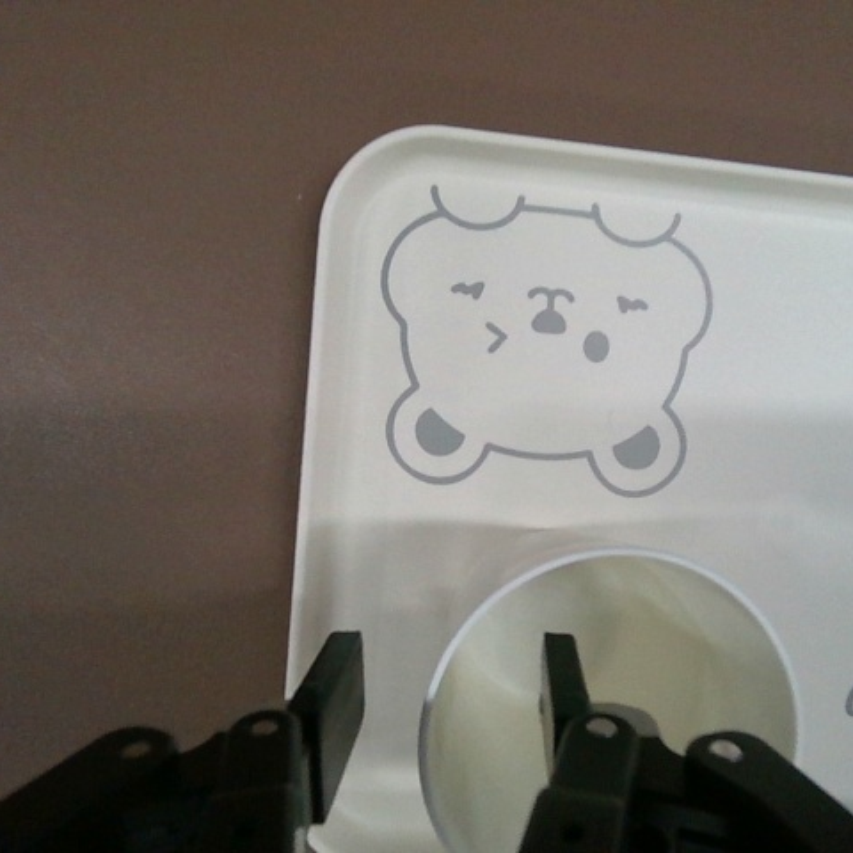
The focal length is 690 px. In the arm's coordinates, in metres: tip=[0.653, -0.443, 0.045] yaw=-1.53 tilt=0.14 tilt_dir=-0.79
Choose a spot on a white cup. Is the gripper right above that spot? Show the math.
White cup: at (674, 647)
Spot straight below the gripper: (449, 694)
Error right in the picture ~ 0.064 m
Error up in the picture ~ 0.000 m
Picture right, in the arm's axes = (cos(yaw), sin(yaw)) = (cos(-1.53), sin(-1.53)) = (0.041, -0.999)
Picture up, in the arm's axes = (-sin(yaw), cos(yaw)) = (0.999, 0.041)
Move = error right * picture right + error up * picture up = 0.064 * (0.041, -0.999) + 0.000 * (0.999, 0.041) = (0.003, -0.064) m
New position = tip + move = (0.653, -0.443) + (0.003, -0.064) = (0.656, -0.507) m
Distance to move = sqrt(0.003**2 + (-0.064)**2) = 0.064 m
Lined up (within 0.02 m)? 0.064 >= 0.02, so no
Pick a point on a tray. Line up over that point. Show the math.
Tray: at (768, 381)
Spot straight below the gripper: (449, 694)
Error right in the picture ~ 0.106 m
Error up in the picture ~ 0.078 m
Picture right, in the arm's axes = (cos(yaw), sin(yaw)) = (cos(-1.53), sin(-1.53)) = (0.041, -0.999)
Picture up, in the arm's axes = (-sin(yaw), cos(yaw)) = (0.999, 0.041)
Move = error right * picture right + error up * picture up = 0.106 * (0.041, -0.999) + 0.078 * (0.999, 0.041) = (0.082, -0.103) m
New position = tip + move = (0.653, -0.443) + (0.082, -0.103) = (0.735, -0.546) m
Distance to move = sqrt(0.082**2 + (-0.103)**2) = 0.132 m
Lined up already (within 0.02 m)? 0.132 >= 0.02, so no
